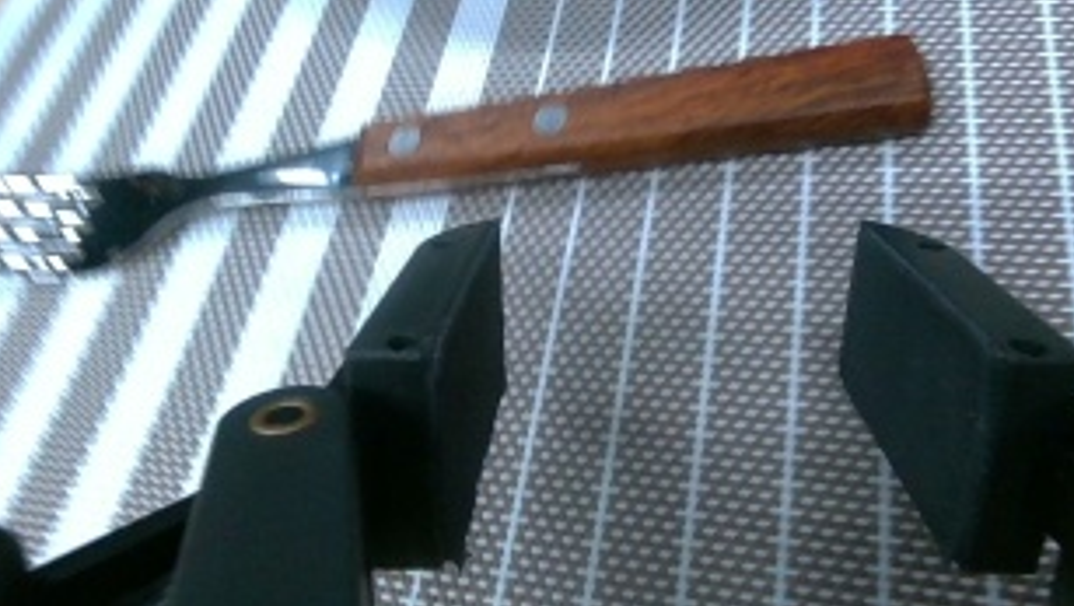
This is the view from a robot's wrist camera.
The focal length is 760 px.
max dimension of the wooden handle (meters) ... 0.098
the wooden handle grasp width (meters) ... 0.015
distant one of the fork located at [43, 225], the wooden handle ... fork
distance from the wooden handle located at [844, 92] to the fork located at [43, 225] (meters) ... 0.166
